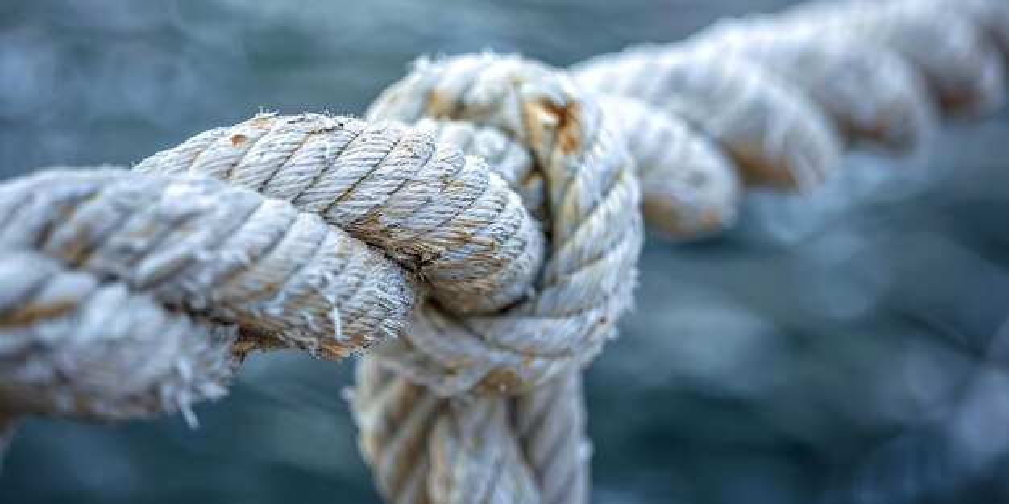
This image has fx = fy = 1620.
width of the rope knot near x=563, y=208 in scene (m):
0.061
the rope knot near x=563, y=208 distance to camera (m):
0.342
